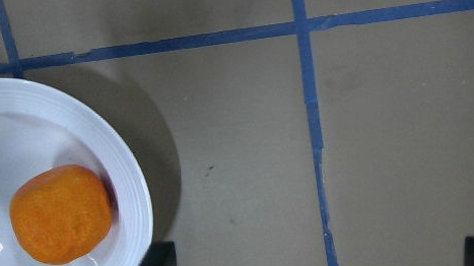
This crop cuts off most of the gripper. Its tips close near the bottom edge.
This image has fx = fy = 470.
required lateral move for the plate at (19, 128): left
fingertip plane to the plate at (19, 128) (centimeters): 23.7
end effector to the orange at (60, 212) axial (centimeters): 20.2
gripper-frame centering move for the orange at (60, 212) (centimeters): 18.6 to the left, 6.4 down
